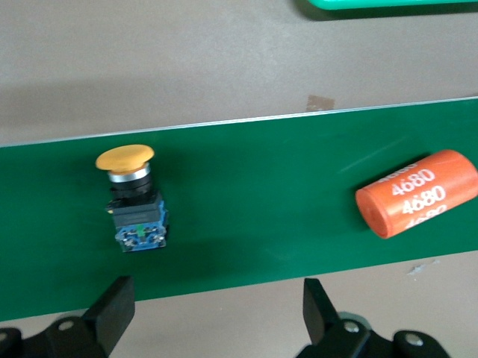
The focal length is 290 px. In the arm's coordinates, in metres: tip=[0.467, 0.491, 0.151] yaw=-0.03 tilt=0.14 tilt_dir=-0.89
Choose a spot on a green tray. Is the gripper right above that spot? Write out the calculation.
Green tray: pixel (258, 192)
Spot straight below the gripper: (217, 226)
Offset right in the picture ≈ 0.035 m
Offset up in the picture ≈ 0.030 m
Picture right, in the arm's axes = (cos(yaw), sin(yaw)) = (cos(-0.03), sin(-0.03)) = (1.000, -0.030)
Picture up, in the arm's axes = (-sin(yaw), cos(yaw)) = (0.030, 1.000)
Move = offset right × picture right + offset up × picture up = 0.035 × (1.000, -0.030) + 0.030 × (0.030, 1.000) = (0.036, 0.029) m
Goal = tip + move = (0.467, 0.491) + (0.036, 0.029) = (0.503, 0.520) m
Length of the move = √(0.036² + 0.029²) = 0.046 m
Lined up (within 0.02 m)? 0.046 ≥ 0.02, so no
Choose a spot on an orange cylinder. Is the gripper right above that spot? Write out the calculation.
Orange cylinder: pixel (432, 186)
Spot straight below the gripper: (217, 226)
Offset right in the picture ≈ 0.174 m
Offset up in the picture ≈ 0.037 m
Picture right, in the arm's axes = (cos(yaw), sin(yaw)) = (cos(-0.03), sin(-0.03)) = (1.000, -0.030)
Picture up, in the arm's axes = (-sin(yaw), cos(yaw)) = (0.030, 1.000)
Move = offset right × picture right + offset up × picture up = 0.174 × (1.000, -0.030) + 0.037 × (0.030, 1.000) = (0.175, 0.032) m
Goal = tip + move = (0.467, 0.491) + (0.175, 0.032) = (0.642, 0.523) m
Length of the move = √(0.175² + 0.032²) = 0.178 m
Lined up (within 0.02 m)? 0.178 ≥ 0.02, so no
